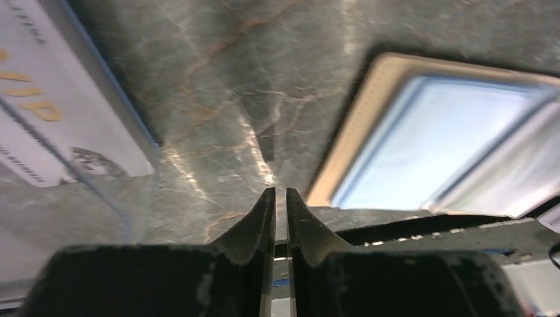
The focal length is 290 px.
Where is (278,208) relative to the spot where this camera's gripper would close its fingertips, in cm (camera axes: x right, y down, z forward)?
(-0.2, 1.3, 3.7)

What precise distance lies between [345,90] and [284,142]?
3.9 cm

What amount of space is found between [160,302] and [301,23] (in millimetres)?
91

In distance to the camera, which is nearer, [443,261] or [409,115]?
[443,261]

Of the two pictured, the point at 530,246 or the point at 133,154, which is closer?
the point at 133,154

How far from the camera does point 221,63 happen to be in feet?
0.340

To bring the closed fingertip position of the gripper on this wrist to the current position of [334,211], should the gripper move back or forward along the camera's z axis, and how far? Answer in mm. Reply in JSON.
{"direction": "forward", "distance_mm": 46}

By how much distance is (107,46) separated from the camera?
9.5 centimetres

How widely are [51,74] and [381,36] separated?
11.0 cm

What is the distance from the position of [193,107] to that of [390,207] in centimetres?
13.3

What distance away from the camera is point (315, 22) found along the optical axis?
9.5cm

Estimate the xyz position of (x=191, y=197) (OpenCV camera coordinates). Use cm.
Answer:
(-5.5, 2.2, 16.8)

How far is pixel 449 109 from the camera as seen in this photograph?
11.9 centimetres

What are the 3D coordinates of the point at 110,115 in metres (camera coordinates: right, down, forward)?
(-0.063, -0.016, 0.102)

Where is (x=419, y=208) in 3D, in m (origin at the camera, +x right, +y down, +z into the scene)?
(0.088, 0.031, 0.185)

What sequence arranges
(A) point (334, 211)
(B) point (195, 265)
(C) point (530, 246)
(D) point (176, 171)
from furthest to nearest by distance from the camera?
(C) point (530, 246) > (A) point (334, 211) > (D) point (176, 171) > (B) point (195, 265)

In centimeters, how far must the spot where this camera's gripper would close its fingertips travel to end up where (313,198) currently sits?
3.0

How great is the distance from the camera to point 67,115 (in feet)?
0.333

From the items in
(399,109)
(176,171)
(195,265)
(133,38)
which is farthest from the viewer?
(176,171)

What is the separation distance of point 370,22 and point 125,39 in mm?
82

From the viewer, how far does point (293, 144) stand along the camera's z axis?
5.50 inches

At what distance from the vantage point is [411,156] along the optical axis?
0.462ft

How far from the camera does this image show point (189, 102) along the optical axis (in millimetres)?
115

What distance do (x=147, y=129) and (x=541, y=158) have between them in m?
0.198

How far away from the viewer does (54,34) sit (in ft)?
0.275

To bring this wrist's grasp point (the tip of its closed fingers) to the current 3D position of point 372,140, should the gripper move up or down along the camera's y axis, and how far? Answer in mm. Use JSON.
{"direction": "up", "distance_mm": 27}
